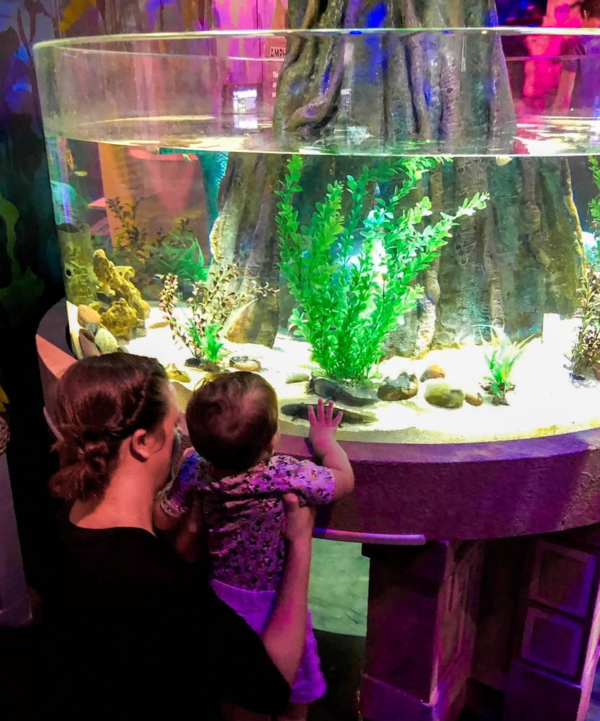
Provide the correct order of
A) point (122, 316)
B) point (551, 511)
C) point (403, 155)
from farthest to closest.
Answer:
point (122, 316)
point (403, 155)
point (551, 511)

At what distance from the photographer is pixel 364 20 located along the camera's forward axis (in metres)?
2.42

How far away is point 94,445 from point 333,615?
2012 millimetres

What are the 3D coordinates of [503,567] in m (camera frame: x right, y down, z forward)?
(0.76, 0.78, 2.36)

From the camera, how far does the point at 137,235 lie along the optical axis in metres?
2.58

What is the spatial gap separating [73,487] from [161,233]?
1351 millimetres

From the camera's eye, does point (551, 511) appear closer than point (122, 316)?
Yes

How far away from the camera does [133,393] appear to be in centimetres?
143

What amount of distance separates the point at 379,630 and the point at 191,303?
1.34m

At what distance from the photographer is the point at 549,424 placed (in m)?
2.02

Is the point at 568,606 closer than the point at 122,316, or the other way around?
the point at 568,606

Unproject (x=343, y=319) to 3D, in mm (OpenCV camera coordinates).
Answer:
(150, -141, 2137)

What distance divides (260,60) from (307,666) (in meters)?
2.38

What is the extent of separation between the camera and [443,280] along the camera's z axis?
2.57 meters

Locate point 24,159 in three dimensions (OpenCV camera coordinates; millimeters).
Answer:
(-1270, -926, 2896)

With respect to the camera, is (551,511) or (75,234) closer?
(551,511)

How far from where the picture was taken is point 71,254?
267cm

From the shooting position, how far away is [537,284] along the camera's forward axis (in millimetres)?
2537

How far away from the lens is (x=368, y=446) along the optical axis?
180cm

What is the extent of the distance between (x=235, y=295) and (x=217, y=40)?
910 millimetres

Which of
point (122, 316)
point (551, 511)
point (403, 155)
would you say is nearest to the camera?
point (551, 511)

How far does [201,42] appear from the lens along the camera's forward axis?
2266mm

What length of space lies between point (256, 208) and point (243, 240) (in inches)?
5.8
